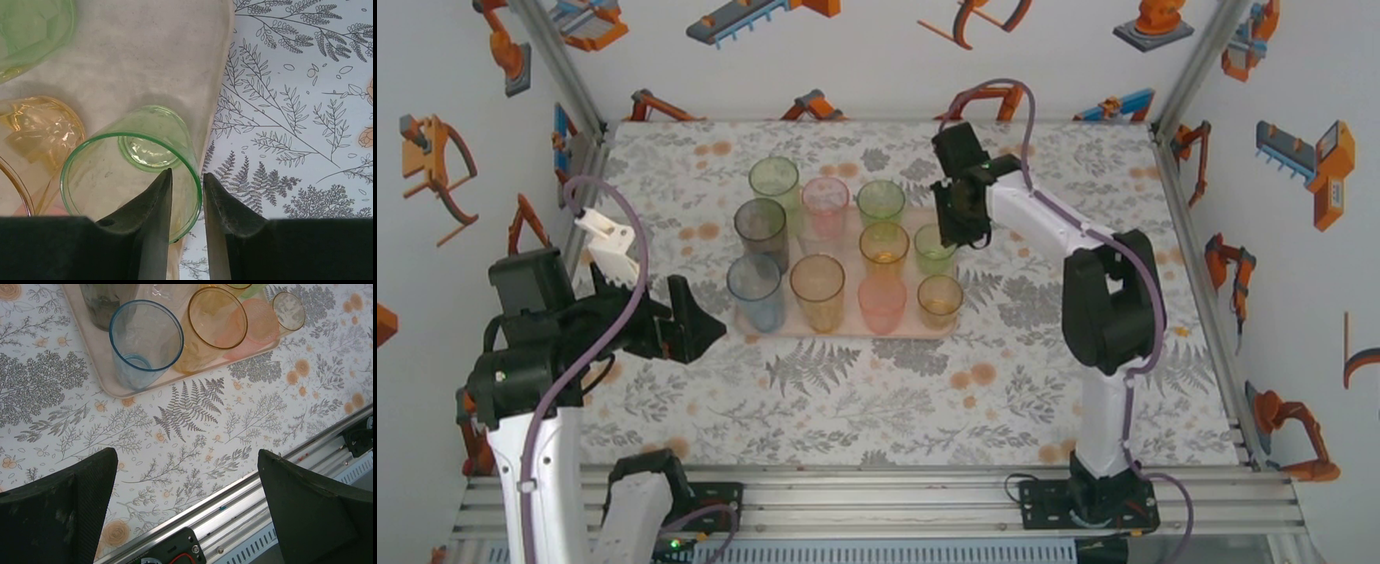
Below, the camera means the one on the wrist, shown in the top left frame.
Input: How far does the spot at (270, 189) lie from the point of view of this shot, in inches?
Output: The spot at (270, 189) sits about 8.7 inches away.
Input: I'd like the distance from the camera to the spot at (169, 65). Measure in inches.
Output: Somewhere near 7.1 inches.
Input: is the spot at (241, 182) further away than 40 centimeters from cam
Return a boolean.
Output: False
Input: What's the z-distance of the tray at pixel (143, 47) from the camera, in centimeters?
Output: Depth: 17.7 centimeters.
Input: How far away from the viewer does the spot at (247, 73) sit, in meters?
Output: About 0.182 meters from the camera.
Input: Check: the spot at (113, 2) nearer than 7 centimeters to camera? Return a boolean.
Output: False
